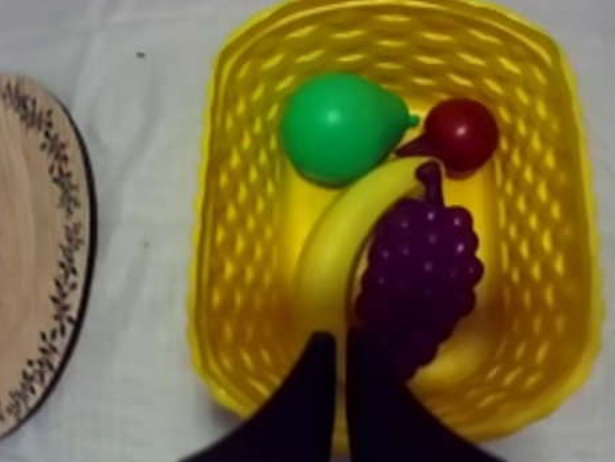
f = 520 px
Who's closer to the camera, the banana at pixel (x=339, y=239) or point (x=572, y=43)?
the banana at pixel (x=339, y=239)

What's the z-distance of the pear at pixel (x=339, y=124) from the camera? Roughly is fine.
28 centimeters

How much distance separates the camera from point (x=255, y=223)? Roughly is fine.
29 centimeters

how far is it the banana at pixel (x=339, y=239) to the pear at pixel (x=339, y=124)
Roughly is fine.
6 centimeters

Point (x=66, y=95) is how far from the camera? Roughly is fine.
38 centimeters

does point (x=107, y=166) sit further than 65 centimeters away from the lens
Answer yes or no.
no

Point (x=324, y=72) — depth? Roughly is fine.
30 centimeters

what depth is point (x=82, y=211) at
Roughly is fine.
34 centimeters

